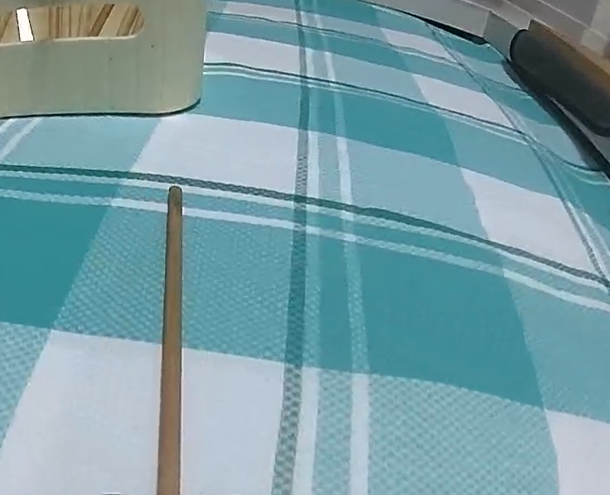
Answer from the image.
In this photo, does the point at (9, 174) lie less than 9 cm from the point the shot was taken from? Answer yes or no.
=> No
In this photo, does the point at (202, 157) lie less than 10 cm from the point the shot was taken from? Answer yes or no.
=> No
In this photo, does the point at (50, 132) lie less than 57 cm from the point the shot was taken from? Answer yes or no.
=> Yes
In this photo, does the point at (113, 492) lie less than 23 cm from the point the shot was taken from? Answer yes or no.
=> Yes
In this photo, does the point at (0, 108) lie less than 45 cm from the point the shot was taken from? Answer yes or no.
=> Yes
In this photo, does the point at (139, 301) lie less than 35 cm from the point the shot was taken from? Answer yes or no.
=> Yes
